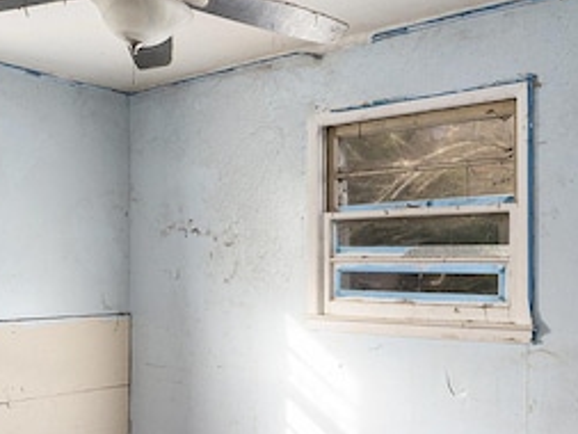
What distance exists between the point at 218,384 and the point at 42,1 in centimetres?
252

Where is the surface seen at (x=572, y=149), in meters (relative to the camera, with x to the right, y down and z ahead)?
(1.16, -0.27, 2.81)

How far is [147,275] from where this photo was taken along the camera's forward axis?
14.5 feet

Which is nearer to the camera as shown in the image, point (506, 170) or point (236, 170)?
point (506, 170)

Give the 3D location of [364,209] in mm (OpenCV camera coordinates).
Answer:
(376, -34, 3421)

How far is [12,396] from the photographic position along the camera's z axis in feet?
12.6

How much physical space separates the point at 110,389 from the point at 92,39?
2.17m

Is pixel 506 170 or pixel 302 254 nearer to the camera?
pixel 506 170

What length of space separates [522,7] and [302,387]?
82.9 inches

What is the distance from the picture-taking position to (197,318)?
412 centimetres

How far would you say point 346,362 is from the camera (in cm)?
341

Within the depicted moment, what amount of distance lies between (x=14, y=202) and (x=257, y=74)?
5.12ft

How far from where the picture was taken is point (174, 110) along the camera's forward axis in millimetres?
4314

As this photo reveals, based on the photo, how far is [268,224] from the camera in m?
3.79

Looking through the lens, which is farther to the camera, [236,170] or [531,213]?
[236,170]

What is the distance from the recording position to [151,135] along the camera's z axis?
4.44 m

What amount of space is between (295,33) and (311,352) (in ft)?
6.02

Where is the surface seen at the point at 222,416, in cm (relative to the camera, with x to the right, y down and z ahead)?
(-39, 117, 395)

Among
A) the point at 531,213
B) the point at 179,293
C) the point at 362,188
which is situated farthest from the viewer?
the point at 179,293

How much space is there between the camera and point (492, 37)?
9.99 ft

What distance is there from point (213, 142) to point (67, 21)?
3.67 ft

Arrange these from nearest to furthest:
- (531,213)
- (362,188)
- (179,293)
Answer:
(531,213) < (362,188) < (179,293)

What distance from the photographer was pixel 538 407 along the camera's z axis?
2814 mm
